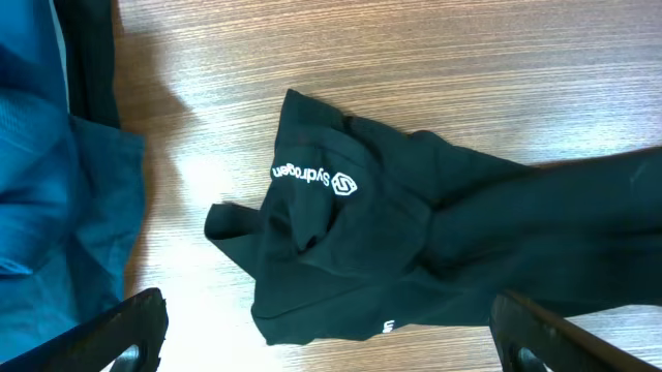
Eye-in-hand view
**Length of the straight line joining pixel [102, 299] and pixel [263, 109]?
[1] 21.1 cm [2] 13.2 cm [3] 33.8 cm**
[1]

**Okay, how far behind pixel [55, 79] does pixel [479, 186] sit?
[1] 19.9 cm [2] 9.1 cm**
[2]

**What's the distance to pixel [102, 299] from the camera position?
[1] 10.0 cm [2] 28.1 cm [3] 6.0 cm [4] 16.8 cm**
[2]

